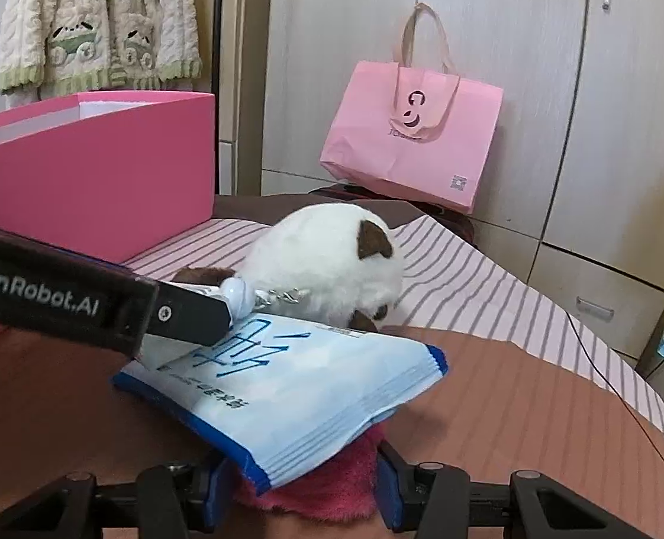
Question: What's the depth of the spot at (51, 85) in this frame? Measure in cm. Digits only.
Answer: 85.6

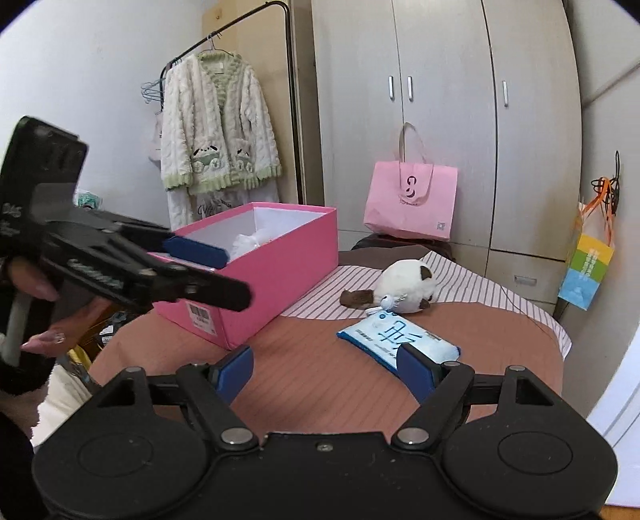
Question: What's the depth of the spot at (216, 43) in this frame? Measure in cm. Digits only.
Answer: 112.2

